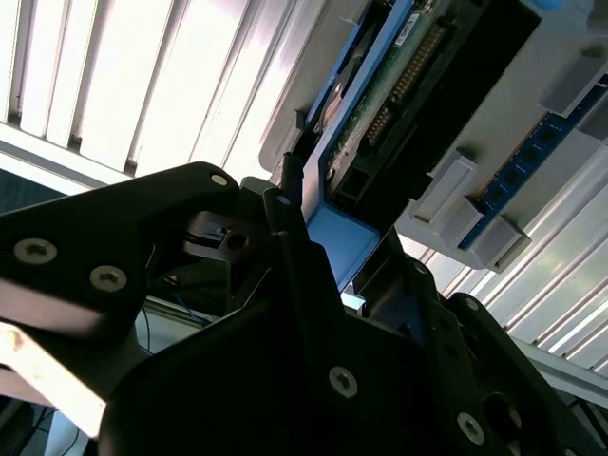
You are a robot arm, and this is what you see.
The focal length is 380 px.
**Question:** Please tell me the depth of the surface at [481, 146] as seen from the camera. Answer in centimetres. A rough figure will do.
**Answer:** 26 centimetres, roughly.

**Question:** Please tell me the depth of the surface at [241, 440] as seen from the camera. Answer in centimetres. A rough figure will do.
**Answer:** 6 centimetres, roughly.

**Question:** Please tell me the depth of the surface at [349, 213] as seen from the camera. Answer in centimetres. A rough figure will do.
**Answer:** 11 centimetres, roughly.

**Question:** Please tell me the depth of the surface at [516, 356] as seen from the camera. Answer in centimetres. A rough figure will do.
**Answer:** 10 centimetres, roughly.

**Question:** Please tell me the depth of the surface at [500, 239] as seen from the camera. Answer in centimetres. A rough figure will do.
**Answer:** 28 centimetres, roughly.

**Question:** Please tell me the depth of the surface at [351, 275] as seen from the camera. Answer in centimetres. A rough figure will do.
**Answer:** 12 centimetres, roughly.

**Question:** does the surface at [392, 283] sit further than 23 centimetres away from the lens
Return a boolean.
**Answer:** False

